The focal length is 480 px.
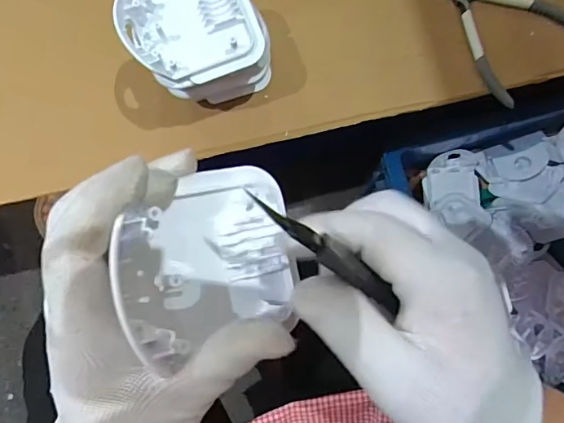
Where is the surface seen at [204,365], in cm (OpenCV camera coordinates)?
(-3.1, 6.2, 19.4)

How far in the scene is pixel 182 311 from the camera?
8.74 inches

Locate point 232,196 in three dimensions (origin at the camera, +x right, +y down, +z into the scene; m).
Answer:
(-0.024, -0.008, 0.240)

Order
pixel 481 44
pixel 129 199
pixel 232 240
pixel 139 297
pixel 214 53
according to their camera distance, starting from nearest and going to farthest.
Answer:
pixel 129 199
pixel 139 297
pixel 232 240
pixel 214 53
pixel 481 44

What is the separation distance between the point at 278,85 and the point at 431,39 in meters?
0.155

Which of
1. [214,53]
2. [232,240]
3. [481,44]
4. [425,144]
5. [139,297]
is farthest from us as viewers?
[425,144]

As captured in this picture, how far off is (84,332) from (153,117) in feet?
1.033

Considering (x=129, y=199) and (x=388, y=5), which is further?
(x=388, y=5)

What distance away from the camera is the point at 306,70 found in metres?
0.470

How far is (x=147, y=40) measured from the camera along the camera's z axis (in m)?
0.385

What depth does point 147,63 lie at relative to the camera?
0.362 meters

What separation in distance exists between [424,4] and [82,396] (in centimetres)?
44.2

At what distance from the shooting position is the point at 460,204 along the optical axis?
28.05 inches

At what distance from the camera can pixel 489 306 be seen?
0.621 ft

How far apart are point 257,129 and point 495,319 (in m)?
0.318

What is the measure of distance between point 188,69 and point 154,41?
35 mm

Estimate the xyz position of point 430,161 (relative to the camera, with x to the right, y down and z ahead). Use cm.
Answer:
(22.4, -7.5, 72.1)

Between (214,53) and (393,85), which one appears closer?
(214,53)

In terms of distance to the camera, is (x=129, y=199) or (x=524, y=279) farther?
(x=524, y=279)

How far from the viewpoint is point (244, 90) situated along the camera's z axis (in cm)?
46.6

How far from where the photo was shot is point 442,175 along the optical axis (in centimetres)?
72.7

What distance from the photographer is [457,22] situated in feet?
1.519

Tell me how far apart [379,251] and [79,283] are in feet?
0.381
